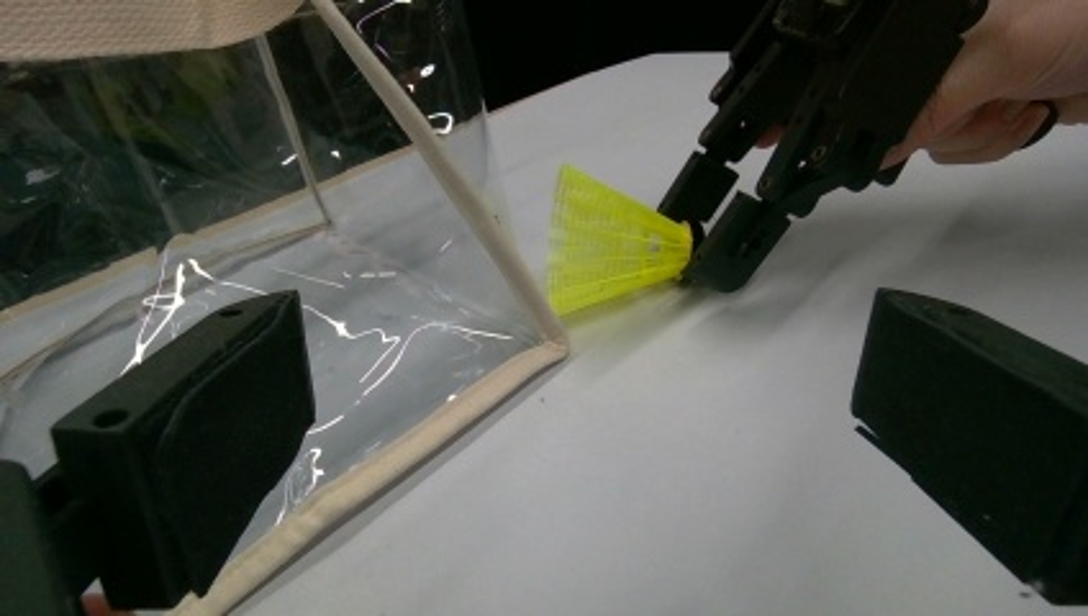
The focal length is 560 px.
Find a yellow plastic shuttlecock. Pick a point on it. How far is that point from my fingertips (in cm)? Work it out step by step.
Where the fingertips would meet: at (593, 318), depth ≈ 11.2 cm
Yellow plastic shuttlecock: at (617, 245), depth ≈ 23.0 cm
Forward = object depth - fingertip depth = 23.0 - 11.2 = 11.8 cm
Right of the fingertips ≈ 2.0 cm
Down from the fingertips ≈ -2.8 cm
Straight-line distance = sqrt(forward^2 + right^2 + down^2) = sqrt(11.8^2 + 2.0^2 + (-2.8)^2) = 12.3 cm
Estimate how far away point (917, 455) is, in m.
0.08
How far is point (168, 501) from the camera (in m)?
0.06
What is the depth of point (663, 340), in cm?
22.4
